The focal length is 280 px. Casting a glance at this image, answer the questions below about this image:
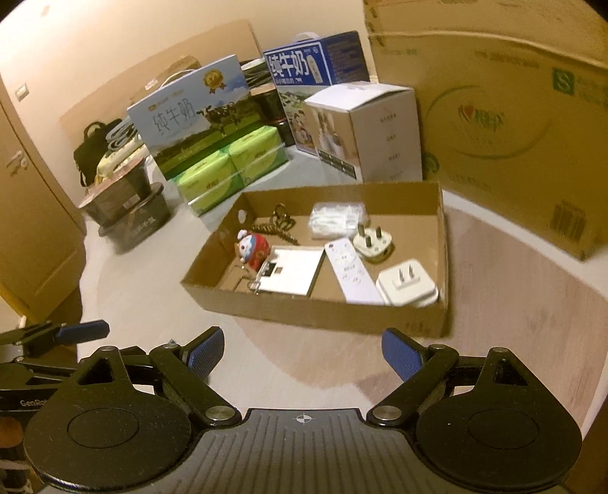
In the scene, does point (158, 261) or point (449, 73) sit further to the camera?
point (158, 261)

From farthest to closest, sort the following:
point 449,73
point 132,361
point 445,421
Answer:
1. point 449,73
2. point 132,361
3. point 445,421

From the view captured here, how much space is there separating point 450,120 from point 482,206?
14.8 cm

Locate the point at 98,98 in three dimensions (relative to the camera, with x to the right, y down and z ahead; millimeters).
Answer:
(-1160, -927, 1077)

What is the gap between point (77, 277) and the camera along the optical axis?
150.1 cm

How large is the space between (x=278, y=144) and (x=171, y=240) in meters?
0.333

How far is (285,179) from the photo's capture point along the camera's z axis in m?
0.613

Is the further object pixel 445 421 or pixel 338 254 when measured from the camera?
pixel 338 254

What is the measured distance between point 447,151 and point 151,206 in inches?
25.05

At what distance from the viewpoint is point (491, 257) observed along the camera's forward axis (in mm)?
330

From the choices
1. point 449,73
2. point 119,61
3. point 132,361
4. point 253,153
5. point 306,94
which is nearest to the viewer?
point 132,361

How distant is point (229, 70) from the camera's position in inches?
20.44

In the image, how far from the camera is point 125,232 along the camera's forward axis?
0.591m

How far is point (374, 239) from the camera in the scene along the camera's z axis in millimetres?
385

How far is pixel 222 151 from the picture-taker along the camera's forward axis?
60.4 cm

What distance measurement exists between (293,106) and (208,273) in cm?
42.5

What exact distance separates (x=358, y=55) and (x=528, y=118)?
323 millimetres

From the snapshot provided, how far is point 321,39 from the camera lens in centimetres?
36.6

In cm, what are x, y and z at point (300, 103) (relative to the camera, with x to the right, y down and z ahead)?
(-0.9, -34.7, 54.8)

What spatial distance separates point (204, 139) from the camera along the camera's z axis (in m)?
0.582

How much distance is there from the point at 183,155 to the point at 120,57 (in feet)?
4.331

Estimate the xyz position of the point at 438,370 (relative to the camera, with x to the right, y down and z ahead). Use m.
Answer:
(0.041, 0.033, 0.075)
